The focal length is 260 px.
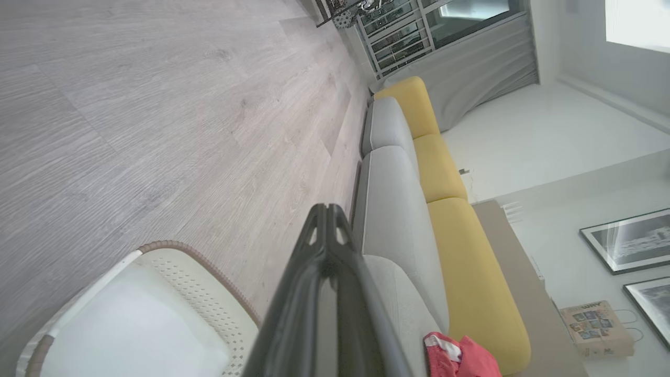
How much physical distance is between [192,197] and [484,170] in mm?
2694

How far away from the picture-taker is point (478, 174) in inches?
100.15

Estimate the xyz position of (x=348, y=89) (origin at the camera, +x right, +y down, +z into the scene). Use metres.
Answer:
(0.138, -0.832, 2.343)

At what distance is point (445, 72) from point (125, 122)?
369.2 centimetres

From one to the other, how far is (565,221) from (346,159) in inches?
76.29

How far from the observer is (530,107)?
3.039 m

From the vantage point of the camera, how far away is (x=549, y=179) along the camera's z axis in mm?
2094

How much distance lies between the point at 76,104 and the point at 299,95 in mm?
984

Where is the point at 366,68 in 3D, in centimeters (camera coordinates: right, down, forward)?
(45.8, -155.8, 355.9)

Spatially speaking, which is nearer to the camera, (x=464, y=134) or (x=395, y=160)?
(x=395, y=160)

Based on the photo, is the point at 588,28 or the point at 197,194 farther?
the point at 588,28

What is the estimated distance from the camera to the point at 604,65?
2.552 metres

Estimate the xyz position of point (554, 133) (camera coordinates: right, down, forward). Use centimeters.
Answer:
(222.8, -47.3, 250.5)

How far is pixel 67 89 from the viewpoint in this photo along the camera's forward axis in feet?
1.379

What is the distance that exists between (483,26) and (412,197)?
3229 millimetres

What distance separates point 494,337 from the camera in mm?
1138

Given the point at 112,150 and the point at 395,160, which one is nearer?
the point at 112,150

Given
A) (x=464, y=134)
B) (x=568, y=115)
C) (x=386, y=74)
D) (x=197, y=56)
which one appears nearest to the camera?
(x=197, y=56)

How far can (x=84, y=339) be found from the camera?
1.001 feet

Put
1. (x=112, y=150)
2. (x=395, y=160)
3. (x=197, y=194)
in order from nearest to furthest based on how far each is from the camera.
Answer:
(x=112, y=150)
(x=197, y=194)
(x=395, y=160)

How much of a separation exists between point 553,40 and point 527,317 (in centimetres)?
345.8

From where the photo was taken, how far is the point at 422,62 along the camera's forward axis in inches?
132.81

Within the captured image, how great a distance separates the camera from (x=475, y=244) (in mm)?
1581
